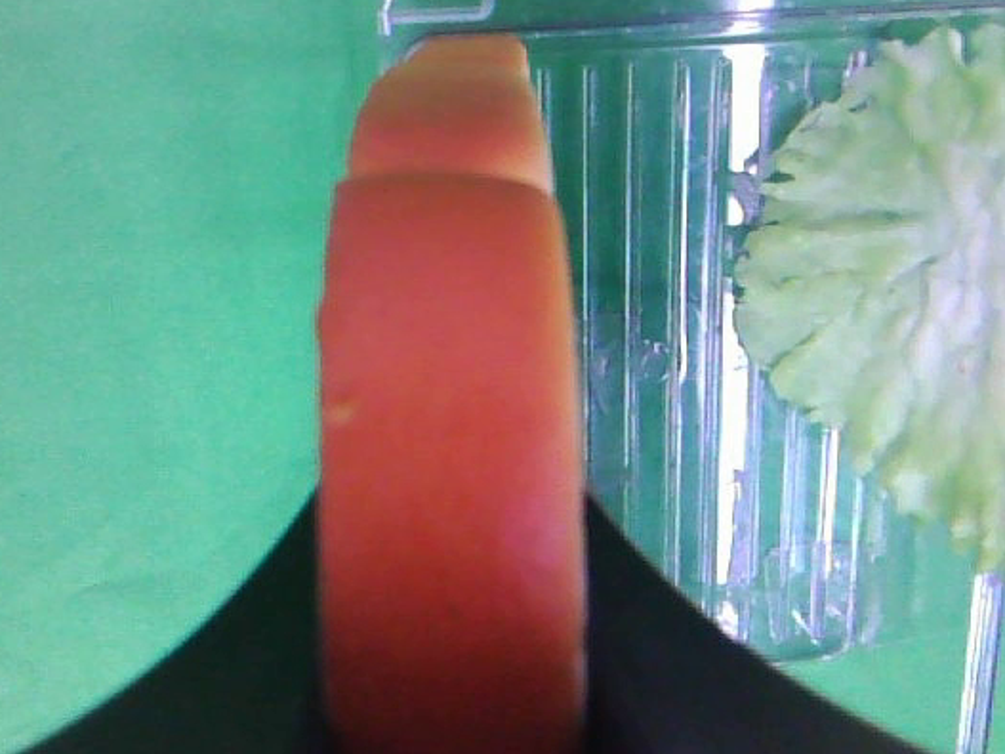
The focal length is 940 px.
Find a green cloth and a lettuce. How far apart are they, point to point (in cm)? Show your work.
Green cloth: pixel (107, 58), depth ≈ 22.9 cm
Lettuce: pixel (895, 273), depth ≈ 22.6 cm
Gap in the image plane ≈ 19.6 cm
Depth gap = 22.9 − 22.6 = 0.3 cm
Total distance = √(gap in the image plane² + depth gap²) = √(19.6² + 0.3²) = 19.6 cm
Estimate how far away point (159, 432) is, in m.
0.254
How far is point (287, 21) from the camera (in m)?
0.227
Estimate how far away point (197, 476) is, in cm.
25.7
